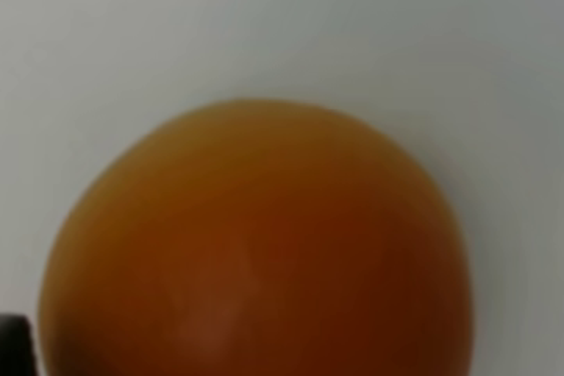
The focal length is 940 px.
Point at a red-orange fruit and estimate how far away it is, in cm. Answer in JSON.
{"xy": [257, 287], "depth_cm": 11.8}
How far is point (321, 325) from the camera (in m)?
0.119
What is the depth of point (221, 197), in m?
0.123
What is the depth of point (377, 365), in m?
0.123
